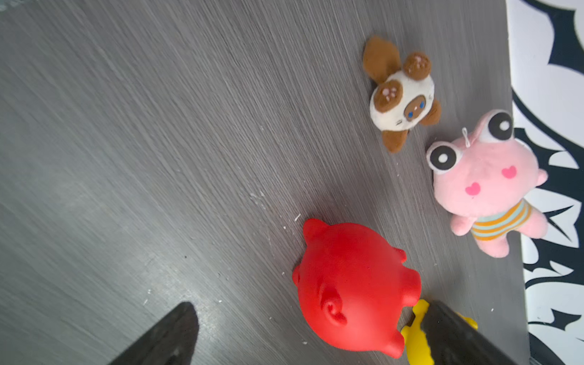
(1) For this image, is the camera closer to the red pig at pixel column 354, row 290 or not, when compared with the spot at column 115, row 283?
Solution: yep
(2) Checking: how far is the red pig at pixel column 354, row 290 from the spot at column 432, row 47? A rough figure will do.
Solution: 278 millimetres
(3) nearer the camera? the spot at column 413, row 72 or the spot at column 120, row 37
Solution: the spot at column 120, row 37
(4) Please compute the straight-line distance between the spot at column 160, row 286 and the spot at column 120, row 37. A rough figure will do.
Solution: 202 millimetres
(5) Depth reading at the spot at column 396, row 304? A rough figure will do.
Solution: 195 millimetres
